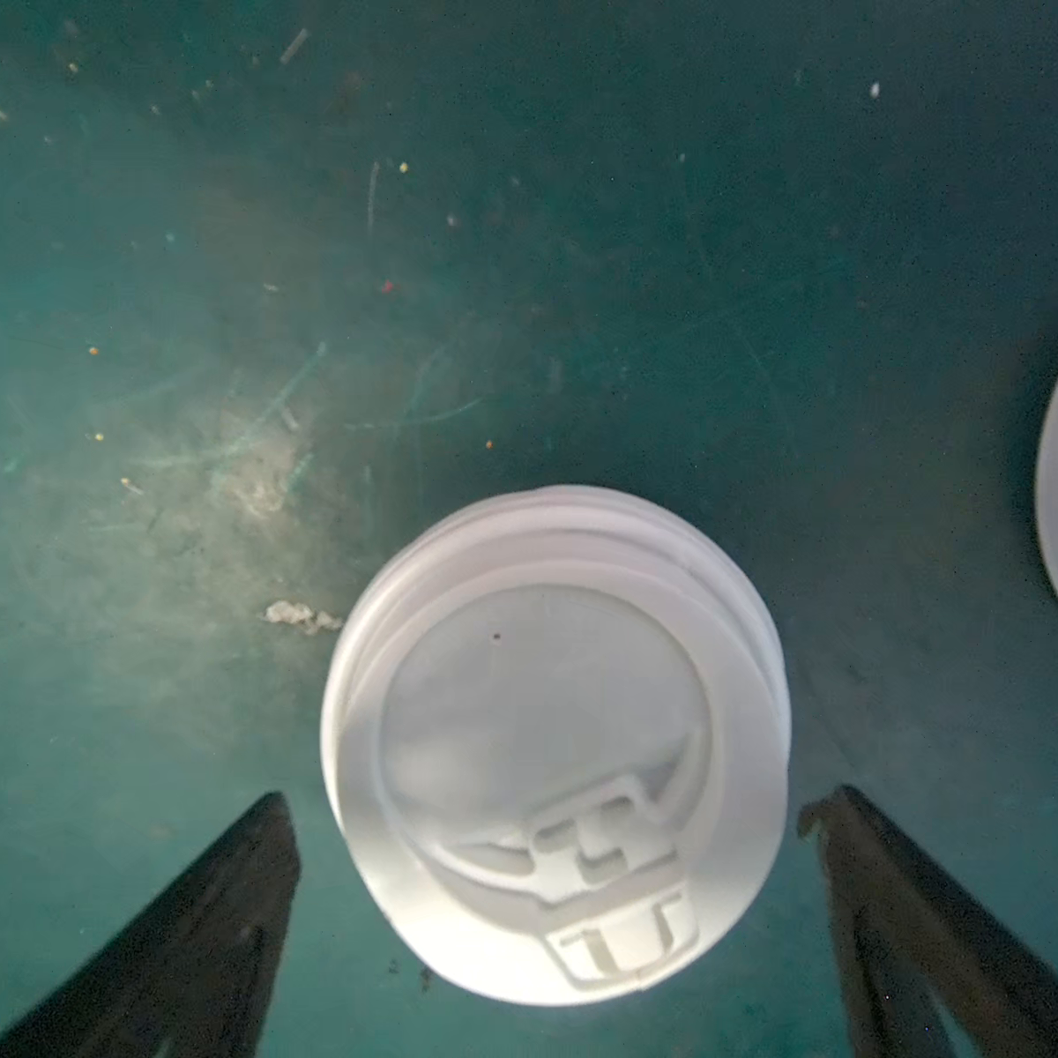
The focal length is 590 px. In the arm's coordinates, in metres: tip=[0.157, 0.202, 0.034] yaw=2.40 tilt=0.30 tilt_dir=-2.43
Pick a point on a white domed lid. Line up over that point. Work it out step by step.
White domed lid: pixel (558, 752)
Where the gripper would land: (545, 835)
Gap right in the image ~ 0.002 m
Gap up in the image ~ 0.013 m
Image right, in the arm's axes = (cos(yaw), sin(yaw)) = (cos(2.40), sin(2.40)) = (-0.737, 0.675)
Image up, in the arm's axes = (-sin(yaw), cos(yaw)) = (-0.675, -0.737)
Move = gap right * image right + gap up * image up = 0.002 * (-0.737, 0.675) + 0.013 * (-0.675, -0.737) = (-0.010, -0.008) m
New position = tip + move = (0.157, 0.202) + (-0.010, -0.008) = (0.147, 0.194) m
Distance to move = sqrt((-0.010)**2 + (-0.008)**2) = 0.013 m
Lined up to begin with (within 0.02 m)? 0.013 < 0.02, so yes
